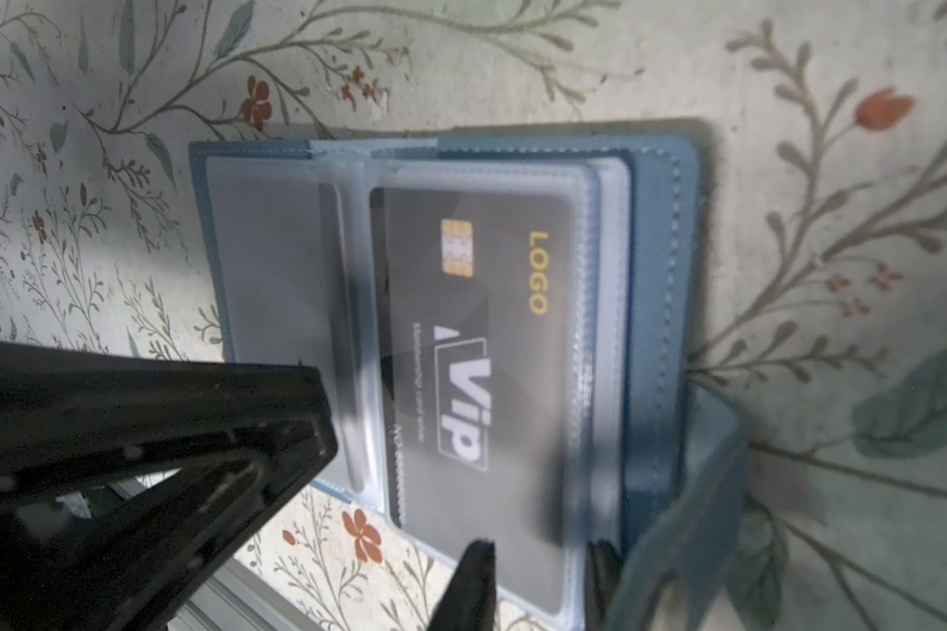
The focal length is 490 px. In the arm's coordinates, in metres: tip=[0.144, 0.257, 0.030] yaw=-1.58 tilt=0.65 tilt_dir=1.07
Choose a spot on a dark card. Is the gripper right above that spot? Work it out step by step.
Dark card: pixel (475, 253)
Going straight down, the gripper lands at: (562, 539)
Error right in the picture ≈ -0.021 m
Error up in the picture ≈ 0.055 m
Picture right, in the arm's axes = (cos(yaw), sin(yaw)) = (cos(-1.58), sin(-1.58)) = (-0.009, -1.000)
Picture up, in the arm's axes = (-sin(yaw), cos(yaw)) = (1.000, -0.009)
Move = error right * picture right + error up * picture up = -0.021 * (-0.009, -1.000) + 0.055 * (1.000, -0.009) = (0.055, 0.021) m
Target = tip + move = (0.144, 0.257) + (0.055, 0.021) = (0.199, 0.278) m
Length of the move = sqrt(0.055^2 + 0.021^2) = 0.059 m
Lined up (within 0.02 m)? 0.059 >= 0.02, so no
